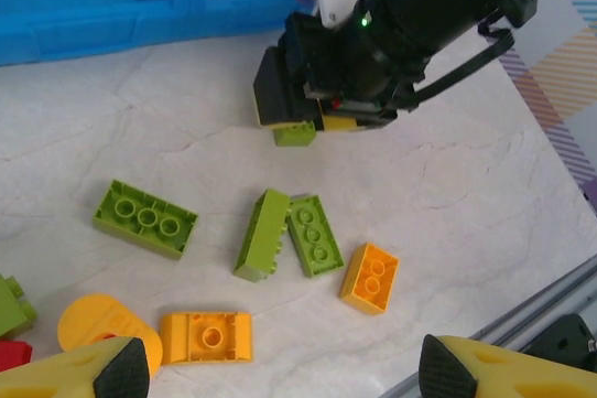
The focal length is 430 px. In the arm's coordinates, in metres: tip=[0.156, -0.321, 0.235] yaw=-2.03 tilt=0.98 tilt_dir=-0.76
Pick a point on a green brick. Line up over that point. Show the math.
Green brick: pixel (130, 214)
Spot straight below the gripper: (145, 395)
Error right in the picture ≈ -0.026 m
Error up in the picture ≈ 0.110 m
Picture right, in the arm's axes = (cos(yaw), sin(yaw)) = (cos(-2.03), sin(-2.03)) = (-0.443, -0.896)
Picture up, in the arm's axes = (-sin(yaw), cos(yaw)) = (0.896, -0.443)
Move = error right × picture right + error up × picture up = -0.026 × (-0.443, -0.896) + 0.110 × (0.896, -0.443) = (0.110, -0.025) m
New position = tip + move = (0.156, -0.321) + (0.110, -0.025) = (0.266, -0.346) m
Distance to move = √(0.110² + (-0.025)²) = 0.113 m
Lined up before the move (within 0.02 m)? 0.113 ≥ 0.02, so no
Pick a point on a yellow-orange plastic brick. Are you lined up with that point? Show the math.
Yellow-orange plastic brick: pixel (96, 316)
Spot straight below the gripper: (145, 395)
Error right in the picture ≈ -0.036 m
Error up in the picture ≈ 0.040 m
Picture right, in the arm's axes = (cos(yaw), sin(yaw)) = (cos(-2.03), sin(-2.03)) = (-0.443, -0.896)
Picture up, in the arm's axes = (-sin(yaw), cos(yaw)) = (0.896, -0.443)
Move = error right × picture right + error up × picture up = -0.036 × (-0.443, -0.896) + 0.040 × (0.896, -0.443) = (0.052, 0.015) m
New position = tip + move = (0.156, -0.321) + (0.052, 0.015) = (0.208, -0.306) m
Distance to move = √(0.052² + 0.015²) = 0.054 m
Lined up (within 0.02 m)? 0.054 ≥ 0.02, so no
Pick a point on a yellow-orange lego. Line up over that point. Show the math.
Yellow-orange lego: pixel (368, 283)
Spot straight below the gripper: (145, 395)
Error right in the picture ≈ 0.160 m
Error up in the picture ≈ 0.081 m
Picture right, in the arm's axes = (cos(yaw), sin(yaw)) = (cos(-2.03), sin(-2.03)) = (-0.443, -0.896)
Picture up, in the arm's axes = (-sin(yaw), cos(yaw)) = (0.896, -0.443)
Move = error right × picture right + error up × picture up = 0.160 × (-0.443, -0.896) + 0.081 × (0.896, -0.443) = (0.002, -0.179) m
New position = tip + move = (0.156, -0.321) + (0.002, -0.179) = (0.158, -0.500) m
Distance to move = √(0.002² + (-0.179)²) = 0.179 m
Lined up before the move (within 0.02 m)? 0.179 ≥ 0.02, so no
